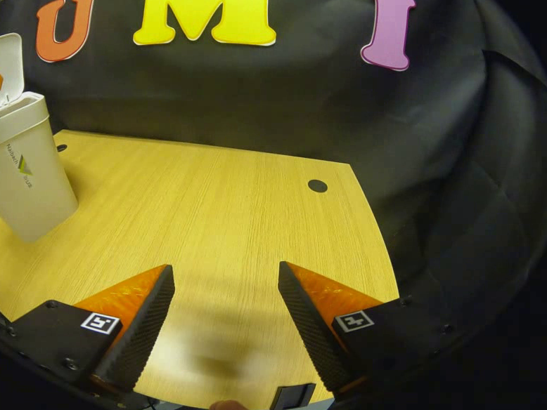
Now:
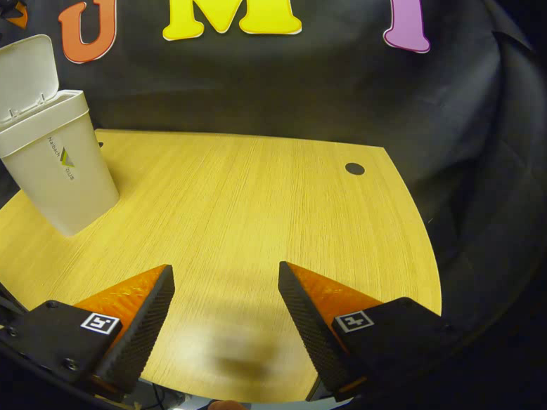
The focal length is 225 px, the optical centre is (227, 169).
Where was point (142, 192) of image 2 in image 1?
[101, 201]
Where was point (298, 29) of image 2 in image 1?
[272, 40]
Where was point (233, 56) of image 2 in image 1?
[202, 65]
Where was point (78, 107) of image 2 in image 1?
[39, 112]
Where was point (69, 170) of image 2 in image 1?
[27, 178]
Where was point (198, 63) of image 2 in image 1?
[166, 70]
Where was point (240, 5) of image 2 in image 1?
[216, 12]
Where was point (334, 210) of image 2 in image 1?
[293, 227]
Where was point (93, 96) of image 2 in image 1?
[59, 98]
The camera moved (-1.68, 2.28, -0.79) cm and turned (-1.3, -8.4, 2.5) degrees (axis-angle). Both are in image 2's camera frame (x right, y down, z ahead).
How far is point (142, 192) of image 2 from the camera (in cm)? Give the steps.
Match in image 1: (101, 201)
Lens distortion: too large to triangulate
Depth by eye ≈ 50.4 cm
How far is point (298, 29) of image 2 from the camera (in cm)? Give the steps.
Match in image 1: (272, 40)
Lens distortion: too large to triangulate
Depth by eye ≈ 40.7 cm
